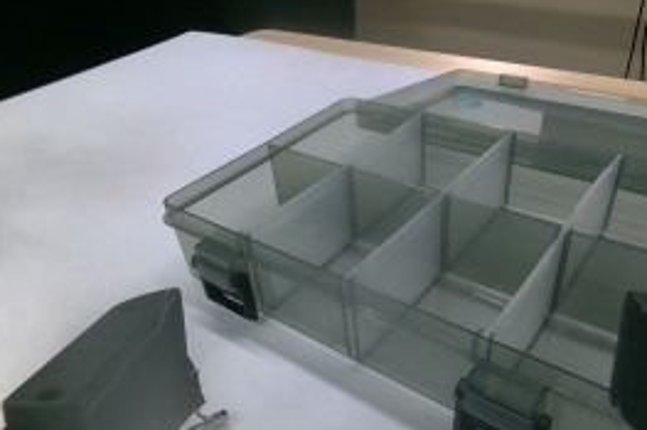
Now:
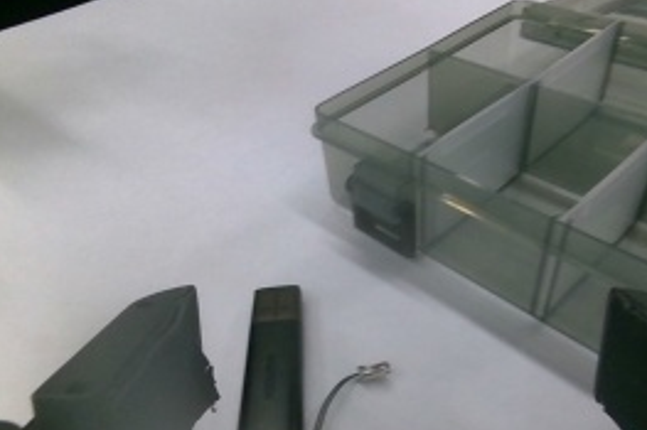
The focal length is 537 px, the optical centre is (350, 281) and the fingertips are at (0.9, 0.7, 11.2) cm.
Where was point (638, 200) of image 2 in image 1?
[437, 255]
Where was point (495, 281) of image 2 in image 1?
[322, 333]
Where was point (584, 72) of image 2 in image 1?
[398, 155]
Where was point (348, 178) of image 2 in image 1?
[192, 257]
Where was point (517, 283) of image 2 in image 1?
[335, 333]
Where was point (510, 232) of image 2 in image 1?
[315, 290]
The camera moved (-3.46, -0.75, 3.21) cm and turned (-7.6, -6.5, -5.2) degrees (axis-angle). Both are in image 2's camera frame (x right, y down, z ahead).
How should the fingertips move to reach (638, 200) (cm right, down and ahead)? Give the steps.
Same point in image 1: (437, 255)
Lens distortion: small
Corrected for the turn = (437, 255) rotated by (7.6, 6.5, 5.2) degrees = (508, 192)
Shift in x = 508 - 638 = -130 px
Pixels from centre = 508 - 350 = 158 px
Depth = (focal length * move right - pixels from centre * move ahead) / shift = (537 * (-3.46) - 158 * 3.21) / (-130) = (-1858.02 - 507.18) / (-130) = -2365.2 / (-130) = 18.2 cm
Right of the camera = (x - centre x) * depth / focal length = (638 - 350) * 18.2 / 537 = 9.8 cm
Down from the camera = (y - centre y) * depth / focal length = (200 - 281) * 18.2 / 537 = -2.7 cm
Offset = (right, down, depth) - fingertips = (9.8, -2.7, 18.2) - (0.9, 0.7, 11.2) = (8.9, -3.4, 7.0) cm
Would the fingertips close on that exact spot? no
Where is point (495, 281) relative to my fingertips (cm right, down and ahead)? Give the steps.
Same point in image 1: (322, 333)
Lens distortion: small
Corrected for the turn = (322, 333) rotated by (7.6, 6.5, 5.2) degrees = (382, 262)
Shift in x = 382 - 495 = -113 px
Pixels from centre = 382 - 350 = 32 px
Depth = (focal length * move right - pixels from centre * move ahead) / shift = (537 * (-3.46) - 32 * 3.21) / (-113) = (-1858.02 - 102.72) / (-113) = -1960.74 / (-113) = 17.4 cm
Right of the camera = (x - centre x) * depth / focal length = (495 - 350) * 17.4 / 537 = 4.7 cm
Down from the camera = (y - centre y) * depth / focal length = (281 - 281) * 17.4 / 537 = 0.0 cm
Offset = (right, down, depth) - fingertips = (4.7, 0.0, 17.4) - (0.9, 0.7, 11.2) = (3.8, -0.7, 6.2) cm
Would the fingertips close on that exact spot? no
